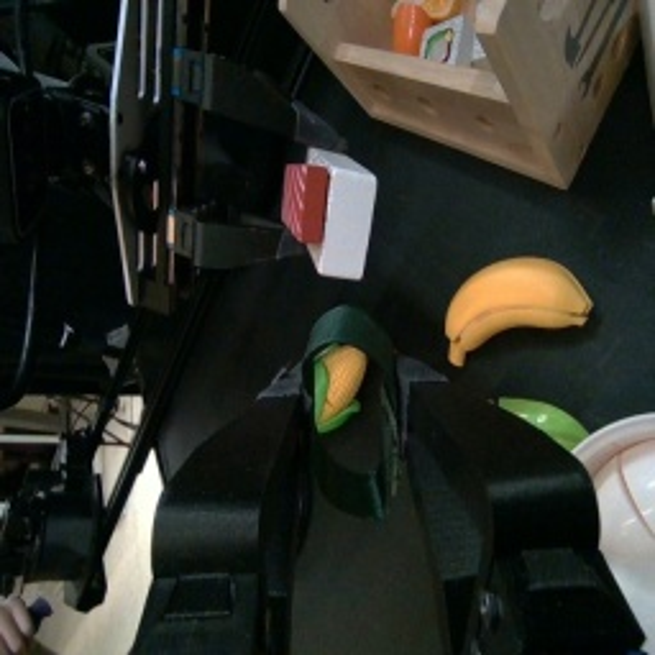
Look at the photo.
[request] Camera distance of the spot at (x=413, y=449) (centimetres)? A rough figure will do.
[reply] It's about 12cm away.
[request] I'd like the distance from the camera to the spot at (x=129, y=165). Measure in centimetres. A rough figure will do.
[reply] 24cm from the camera.
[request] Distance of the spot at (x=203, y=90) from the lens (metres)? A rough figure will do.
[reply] 0.23m.
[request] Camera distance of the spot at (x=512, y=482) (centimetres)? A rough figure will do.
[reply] It's roughly 7cm from the lens.
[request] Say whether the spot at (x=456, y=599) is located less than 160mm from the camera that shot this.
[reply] yep
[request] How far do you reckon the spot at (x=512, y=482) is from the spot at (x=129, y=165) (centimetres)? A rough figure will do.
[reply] That's roughly 25cm.
